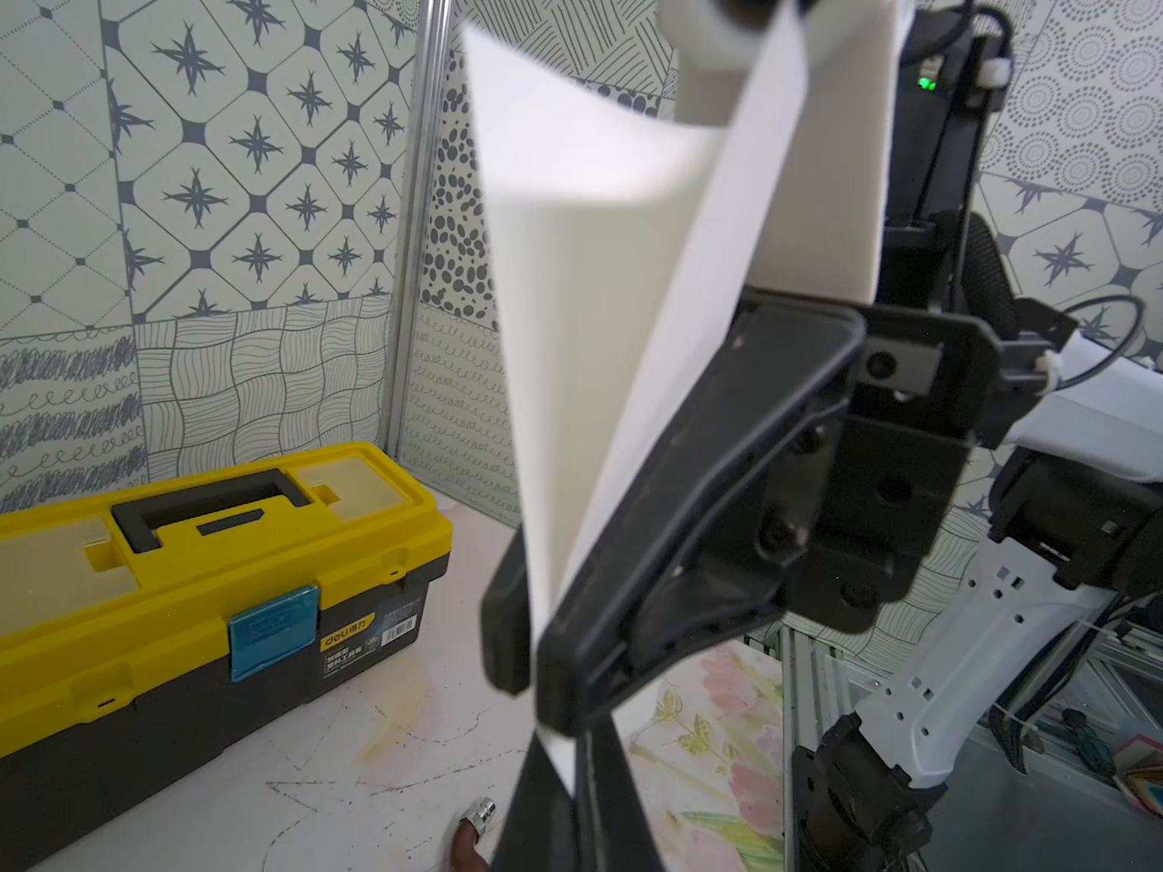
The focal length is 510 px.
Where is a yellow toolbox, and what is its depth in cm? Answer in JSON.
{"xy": [110, 631], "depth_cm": 31.7}
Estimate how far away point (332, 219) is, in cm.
68.3
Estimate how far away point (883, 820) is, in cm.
39.9
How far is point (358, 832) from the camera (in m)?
0.42
